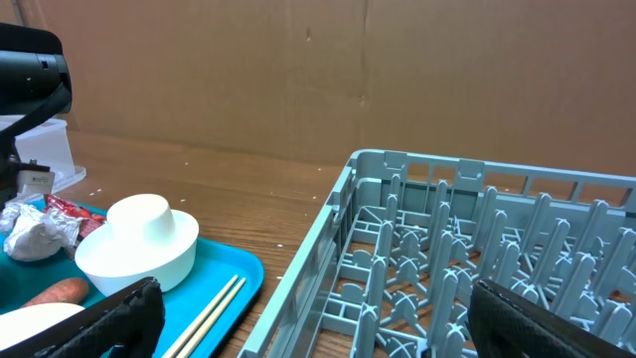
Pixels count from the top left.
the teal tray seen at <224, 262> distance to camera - 38.4 cm
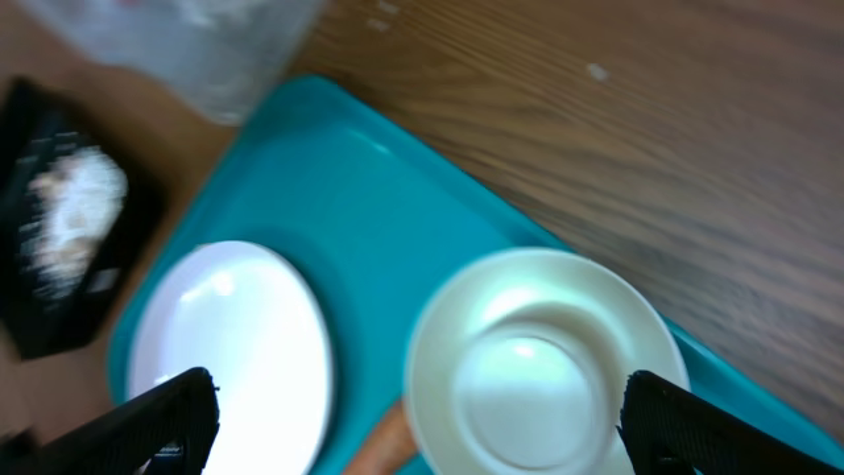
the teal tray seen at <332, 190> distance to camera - 30.5 cm
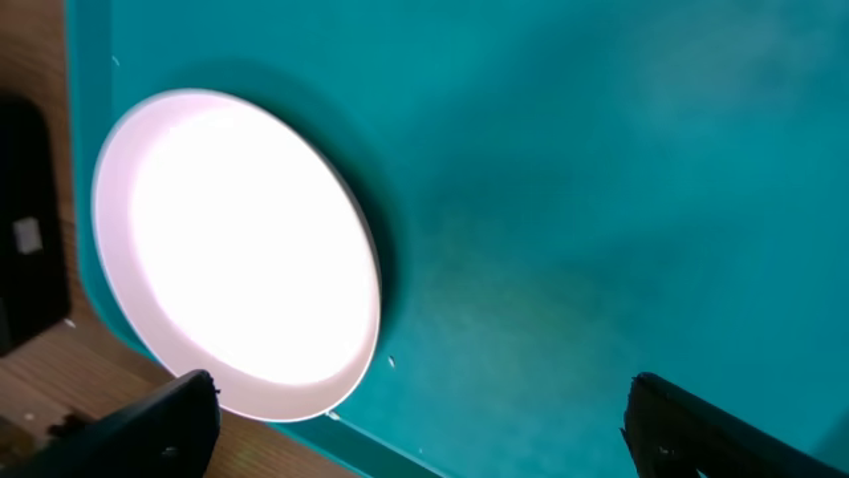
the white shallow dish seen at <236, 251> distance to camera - 24.9 cm
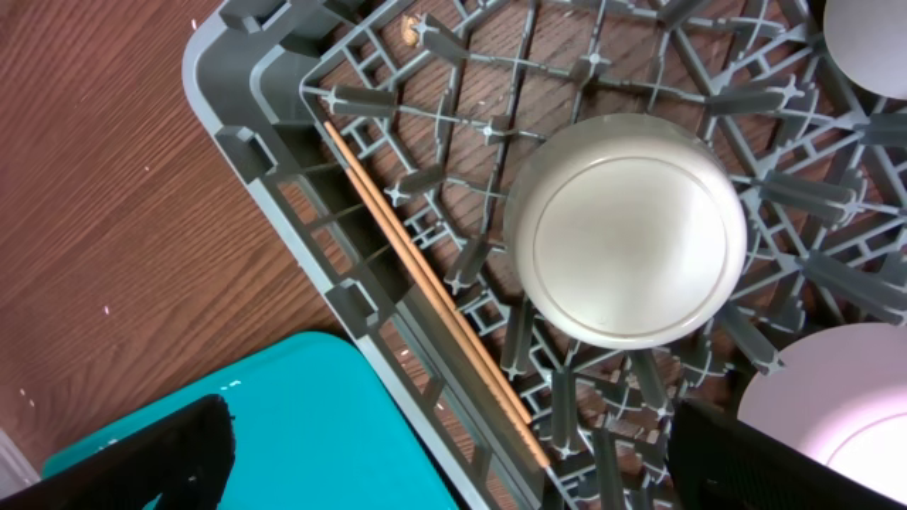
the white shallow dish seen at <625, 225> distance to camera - 19.8 cm
